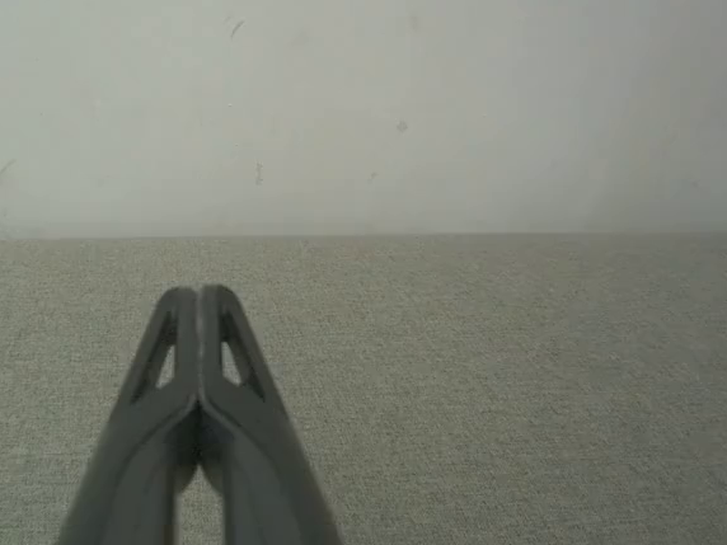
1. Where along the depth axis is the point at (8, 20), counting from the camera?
41.3 cm.
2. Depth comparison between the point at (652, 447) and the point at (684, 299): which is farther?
The point at (684, 299).
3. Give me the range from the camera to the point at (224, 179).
54.6 cm.
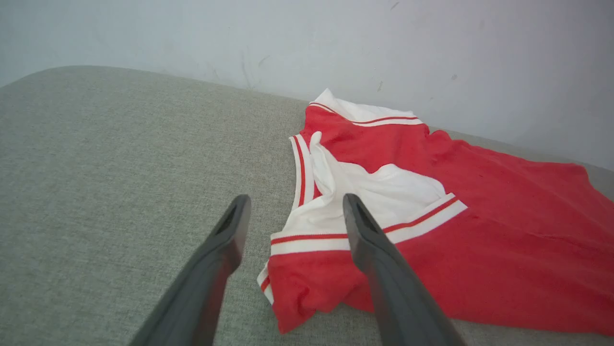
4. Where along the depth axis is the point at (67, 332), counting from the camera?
11.3 cm.
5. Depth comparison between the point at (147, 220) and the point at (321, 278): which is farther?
The point at (147, 220).
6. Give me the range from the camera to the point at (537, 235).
19.3 cm.
